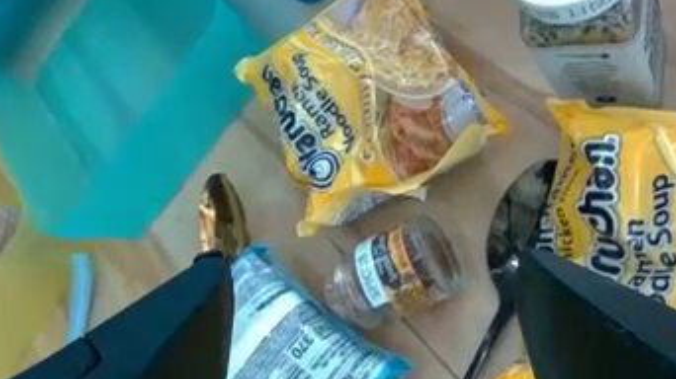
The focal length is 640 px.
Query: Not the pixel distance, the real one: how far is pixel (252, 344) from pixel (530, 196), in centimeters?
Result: Approximately 14.9 centimeters.
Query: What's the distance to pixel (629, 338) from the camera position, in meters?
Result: Approximately 0.075 meters.
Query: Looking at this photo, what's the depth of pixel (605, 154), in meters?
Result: Approximately 0.240 meters.
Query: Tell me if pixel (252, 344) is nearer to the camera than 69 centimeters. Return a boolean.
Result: True
